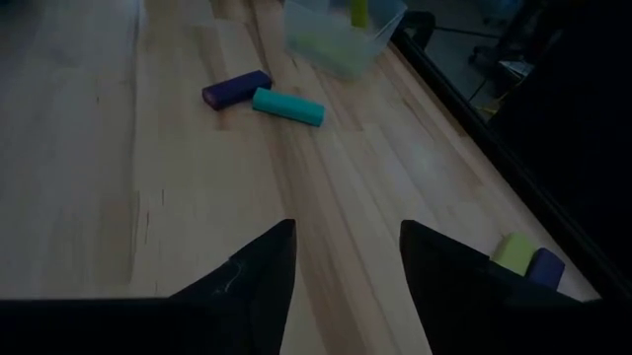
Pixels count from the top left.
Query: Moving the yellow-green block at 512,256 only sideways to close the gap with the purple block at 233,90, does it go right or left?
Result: left
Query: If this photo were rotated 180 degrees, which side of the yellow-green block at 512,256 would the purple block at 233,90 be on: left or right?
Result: right
